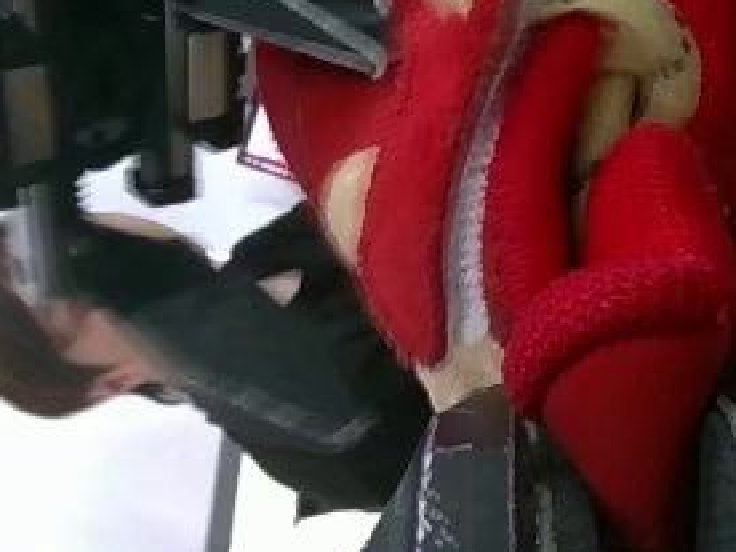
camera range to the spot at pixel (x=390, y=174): 10.4 centimetres
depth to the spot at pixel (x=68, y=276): 19.5 centimetres
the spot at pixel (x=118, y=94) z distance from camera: 19.2 centimetres
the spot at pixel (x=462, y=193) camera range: 9.9 centimetres
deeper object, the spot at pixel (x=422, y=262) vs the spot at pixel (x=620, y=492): the spot at pixel (x=422, y=262)
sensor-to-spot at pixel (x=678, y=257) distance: 7.4 centimetres
